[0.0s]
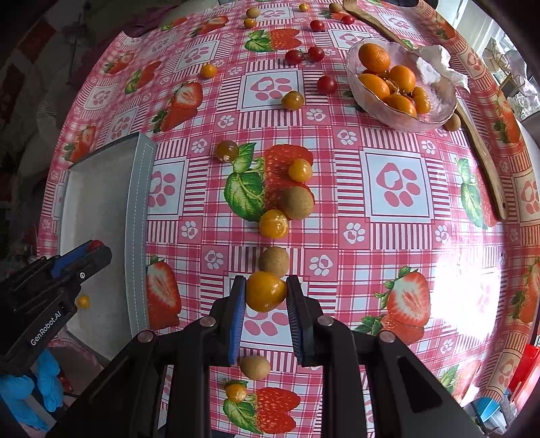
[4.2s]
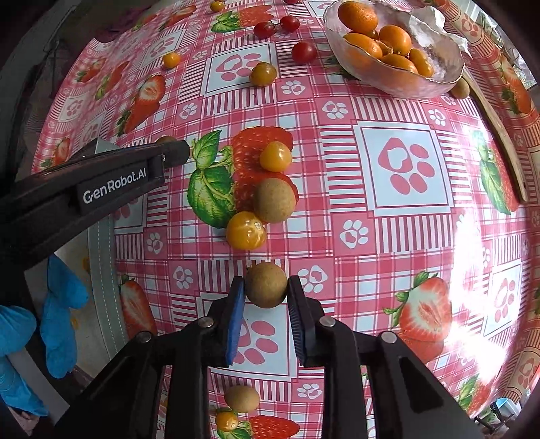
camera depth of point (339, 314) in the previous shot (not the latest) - 6.5 inches
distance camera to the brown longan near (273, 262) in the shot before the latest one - 6.3 inches
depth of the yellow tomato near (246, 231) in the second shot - 4.8 inches
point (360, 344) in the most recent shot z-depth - 2.5 inches
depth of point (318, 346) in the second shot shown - 2.6 inches
